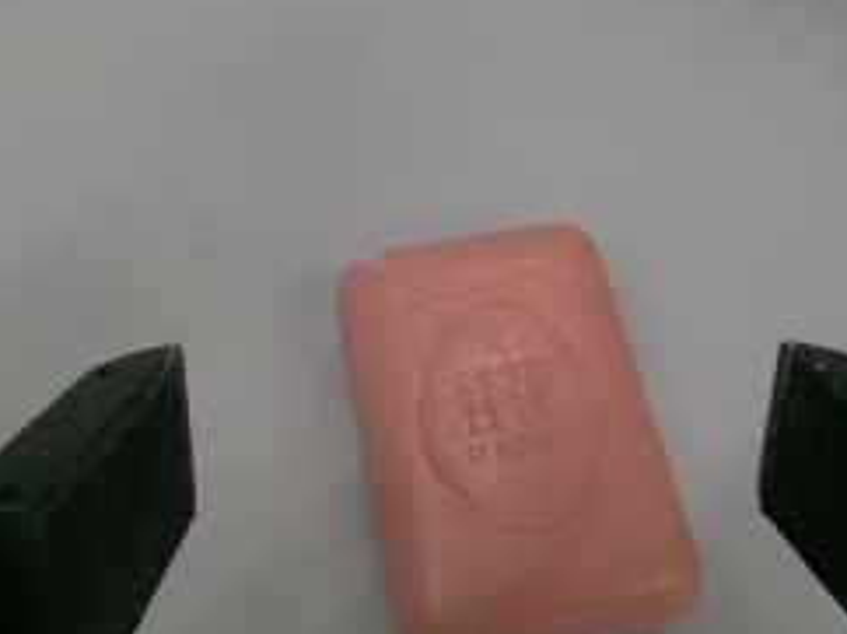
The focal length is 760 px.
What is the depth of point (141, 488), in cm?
8.4
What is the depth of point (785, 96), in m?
0.194
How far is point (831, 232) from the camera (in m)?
0.178
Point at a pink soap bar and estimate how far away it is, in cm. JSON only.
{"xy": [540, 551], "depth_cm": 12.5}
